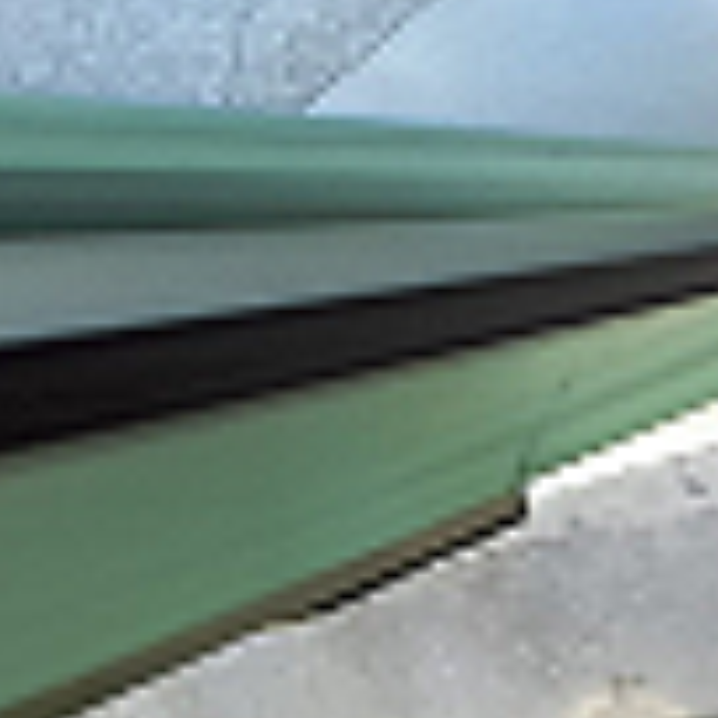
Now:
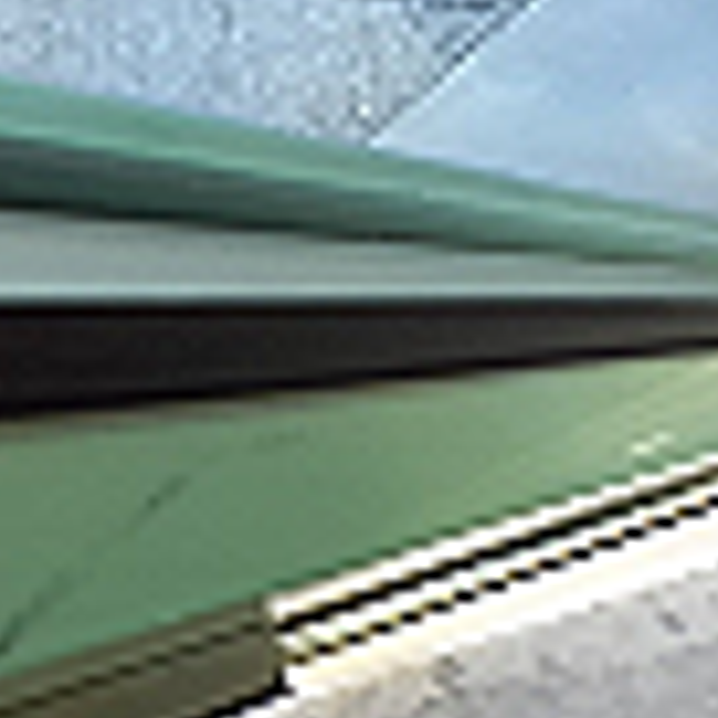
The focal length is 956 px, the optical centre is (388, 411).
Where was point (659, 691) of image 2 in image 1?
[679, 549]
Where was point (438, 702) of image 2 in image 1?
[469, 559]
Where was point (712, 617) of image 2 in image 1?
out of view
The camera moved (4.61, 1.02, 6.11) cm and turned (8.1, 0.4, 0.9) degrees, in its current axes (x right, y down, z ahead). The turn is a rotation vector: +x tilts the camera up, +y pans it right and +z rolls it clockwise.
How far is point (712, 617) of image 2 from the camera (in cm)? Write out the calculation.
Match in image 1: out of view, so can't triangulate
Estimated depth ≈ 102.0 cm
